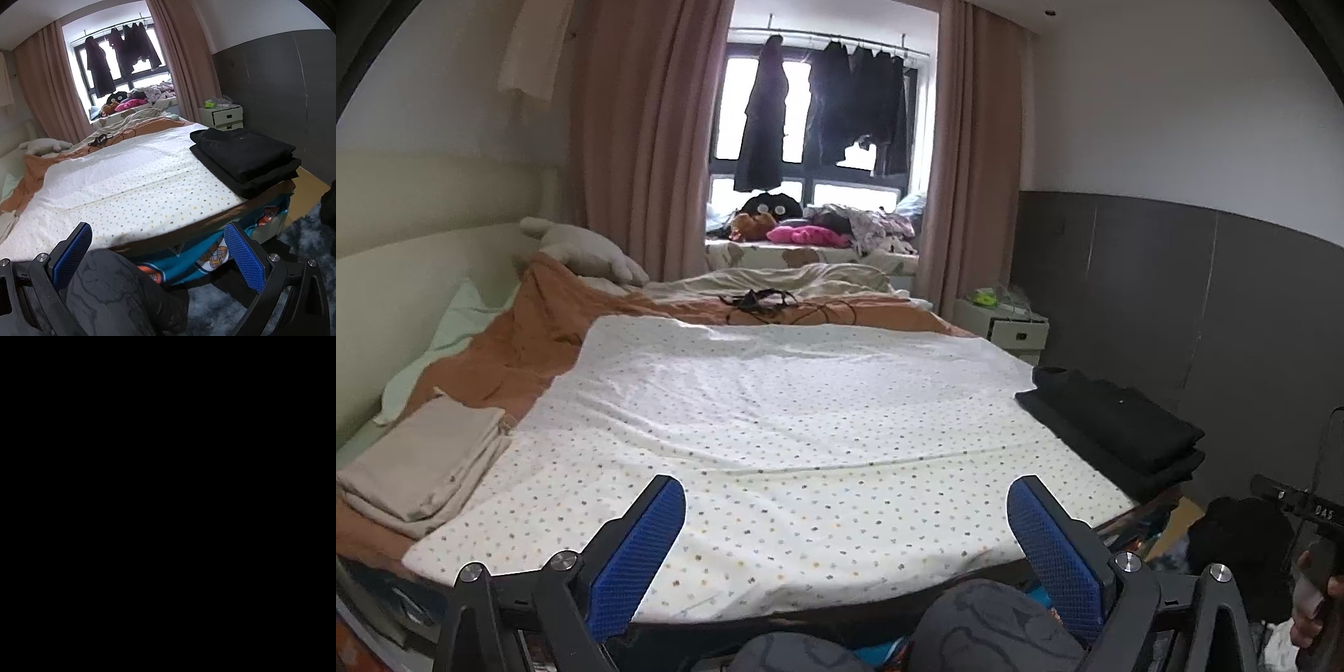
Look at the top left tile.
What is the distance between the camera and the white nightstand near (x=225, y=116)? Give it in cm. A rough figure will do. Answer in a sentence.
The distance from the camera to the white nightstand near (x=225, y=116) is 164 cm.
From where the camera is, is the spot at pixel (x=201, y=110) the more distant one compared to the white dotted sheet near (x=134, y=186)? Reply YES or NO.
YES
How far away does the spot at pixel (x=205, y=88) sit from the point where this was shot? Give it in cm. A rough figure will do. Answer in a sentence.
As far as I can tell, the spot at pixel (x=205, y=88) is 184 cm from the camera.
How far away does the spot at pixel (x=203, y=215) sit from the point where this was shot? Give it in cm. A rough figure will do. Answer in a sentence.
From the viewpoint of this photo, the spot at pixel (x=203, y=215) is 41 cm away.
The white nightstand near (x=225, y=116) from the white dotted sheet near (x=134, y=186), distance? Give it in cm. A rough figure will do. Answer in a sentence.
The estimated distance from the white dotted sheet near (x=134, y=186) to the white nightstand near (x=225, y=116) is 144 cm.
